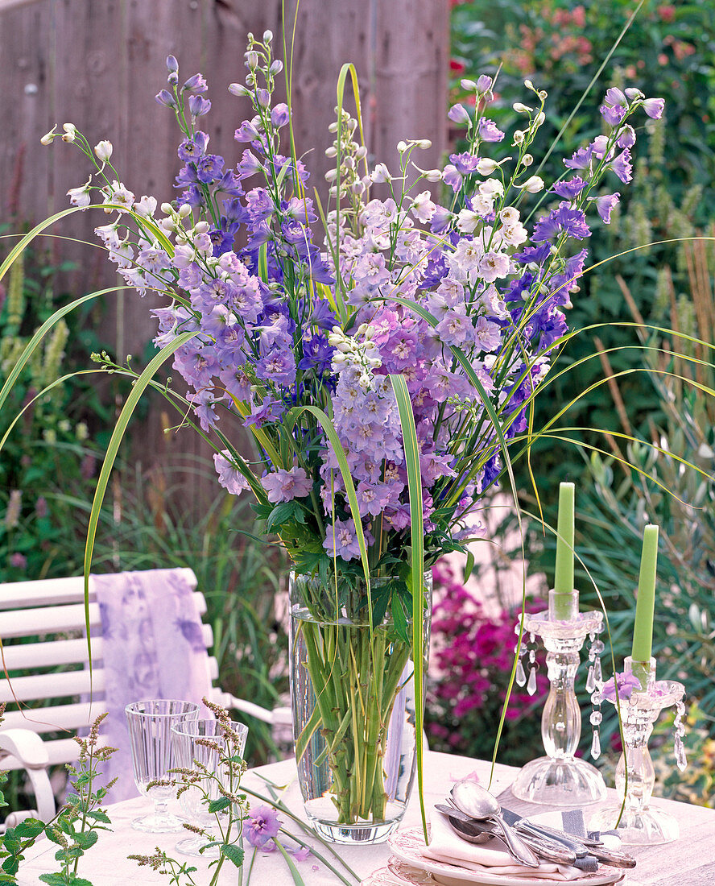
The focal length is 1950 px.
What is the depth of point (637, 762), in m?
2.130
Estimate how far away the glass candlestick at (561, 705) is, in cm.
222.4
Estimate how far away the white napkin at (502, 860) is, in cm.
192.0
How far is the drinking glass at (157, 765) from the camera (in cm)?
209.6
